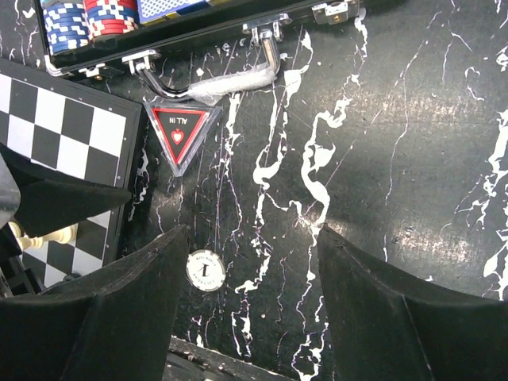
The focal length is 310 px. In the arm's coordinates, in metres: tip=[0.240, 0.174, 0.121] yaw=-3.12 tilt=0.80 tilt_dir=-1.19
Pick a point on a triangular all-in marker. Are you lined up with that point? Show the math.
Triangular all-in marker: at (182, 126)
Where the gripper would land, going straight down: (299, 202)
Gap right in the image ≈ -0.098 m
Gap up in the image ≈ 0.062 m
Image right, in the arm's axes = (cos(yaw), sin(yaw)) = (cos(-3.12), sin(-3.12)) = (-1.000, -0.022)
Image up, in the arm's axes = (-sin(yaw), cos(yaw)) = (0.022, -1.000)
Move = gap right * image right + gap up * image up = -0.098 * (-1.000, -0.022) + 0.062 * (0.022, -1.000) = (0.099, -0.060) m
New position = tip + move = (0.240, 0.174) + (0.099, -0.060) = (0.339, 0.114) m
Length of the move = sqrt(0.099^2 + (-0.060)^2) = 0.116 m
Lined up (within 0.02 m)? 0.116 >= 0.02, so no
